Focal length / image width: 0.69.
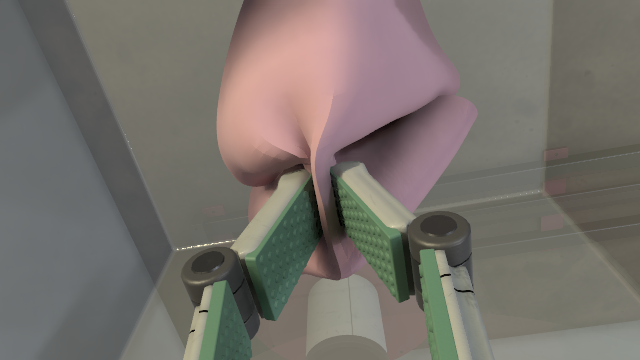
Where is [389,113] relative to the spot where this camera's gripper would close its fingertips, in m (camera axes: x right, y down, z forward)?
(0.025, -0.036, 0.016)

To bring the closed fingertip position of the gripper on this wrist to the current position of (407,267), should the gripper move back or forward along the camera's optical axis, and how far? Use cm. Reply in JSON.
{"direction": "back", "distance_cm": 3.4}

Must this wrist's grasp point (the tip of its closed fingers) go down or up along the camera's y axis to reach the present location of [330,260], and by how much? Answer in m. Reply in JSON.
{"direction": "down", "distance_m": 0.020}

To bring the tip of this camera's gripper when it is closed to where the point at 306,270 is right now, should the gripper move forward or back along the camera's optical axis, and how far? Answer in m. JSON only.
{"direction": "forward", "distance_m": 0.023}

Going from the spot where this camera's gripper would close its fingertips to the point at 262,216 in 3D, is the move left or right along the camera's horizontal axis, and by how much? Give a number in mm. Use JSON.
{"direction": "left", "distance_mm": 20}

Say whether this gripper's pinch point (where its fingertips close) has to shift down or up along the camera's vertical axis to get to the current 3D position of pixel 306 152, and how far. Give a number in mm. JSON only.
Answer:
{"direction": "up", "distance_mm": 19}

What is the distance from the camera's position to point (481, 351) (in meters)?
0.09

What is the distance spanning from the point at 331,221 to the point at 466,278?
0.06 m

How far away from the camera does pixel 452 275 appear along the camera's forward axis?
106 millimetres

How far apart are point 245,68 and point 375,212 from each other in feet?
0.27

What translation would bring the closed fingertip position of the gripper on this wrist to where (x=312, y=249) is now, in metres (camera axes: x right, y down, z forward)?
(-0.005, 0.015, -0.005)

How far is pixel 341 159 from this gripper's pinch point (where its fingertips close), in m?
0.06

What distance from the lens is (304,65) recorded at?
0.496 ft

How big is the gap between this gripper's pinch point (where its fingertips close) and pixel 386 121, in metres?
0.04

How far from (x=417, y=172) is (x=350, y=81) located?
67mm

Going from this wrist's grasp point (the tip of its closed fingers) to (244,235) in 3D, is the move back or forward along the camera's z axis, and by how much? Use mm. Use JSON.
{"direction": "back", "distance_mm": 28}

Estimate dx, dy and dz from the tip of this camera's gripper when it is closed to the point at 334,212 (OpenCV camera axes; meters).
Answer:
(0.002, 0.002, -0.001)

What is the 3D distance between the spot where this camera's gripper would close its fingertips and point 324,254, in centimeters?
2.2

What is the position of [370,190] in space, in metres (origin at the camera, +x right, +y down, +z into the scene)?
(0.016, 0.003, 0.137)

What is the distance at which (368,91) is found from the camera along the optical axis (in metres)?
0.16
